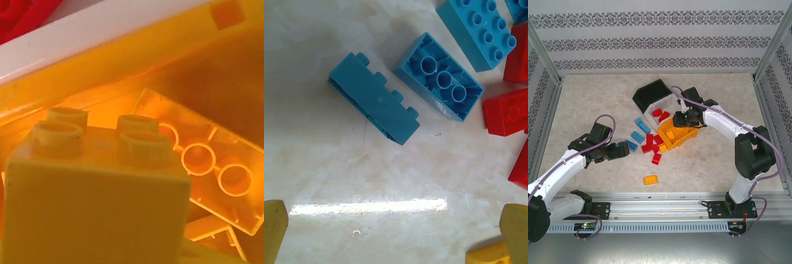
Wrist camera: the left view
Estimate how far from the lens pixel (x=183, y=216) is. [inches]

2.6 in.

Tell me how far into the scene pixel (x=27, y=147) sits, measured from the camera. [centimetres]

6.9 cm.

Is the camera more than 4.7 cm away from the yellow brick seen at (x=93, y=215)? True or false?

True.

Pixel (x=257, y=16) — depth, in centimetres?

9.3 cm.

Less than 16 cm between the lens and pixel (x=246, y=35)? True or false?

True.

